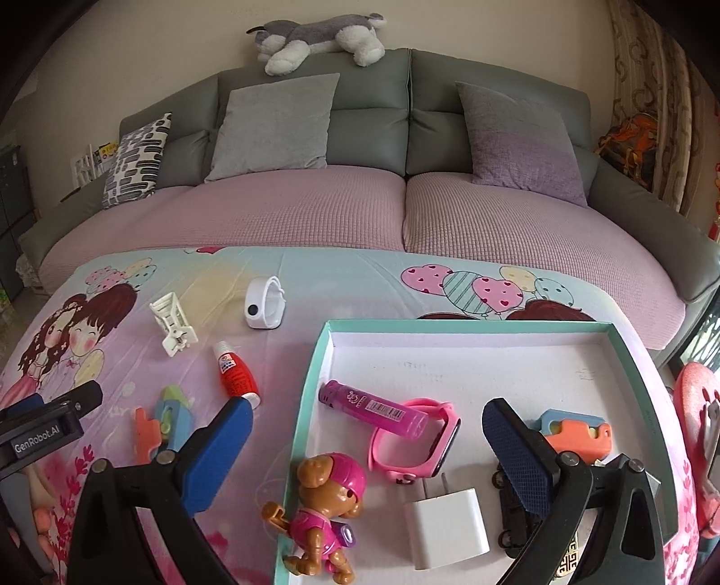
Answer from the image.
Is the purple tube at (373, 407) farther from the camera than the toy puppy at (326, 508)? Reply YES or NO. YES
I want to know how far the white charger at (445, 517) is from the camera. 4.5 inches
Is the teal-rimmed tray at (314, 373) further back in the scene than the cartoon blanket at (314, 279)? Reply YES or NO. NO
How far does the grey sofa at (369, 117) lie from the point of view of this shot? 29.3 inches
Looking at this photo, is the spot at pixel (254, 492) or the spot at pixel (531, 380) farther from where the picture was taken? the spot at pixel (531, 380)
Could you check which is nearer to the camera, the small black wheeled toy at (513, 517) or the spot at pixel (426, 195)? the small black wheeled toy at (513, 517)
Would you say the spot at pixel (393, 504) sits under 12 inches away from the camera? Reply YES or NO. YES
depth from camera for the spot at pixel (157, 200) 28.2 inches
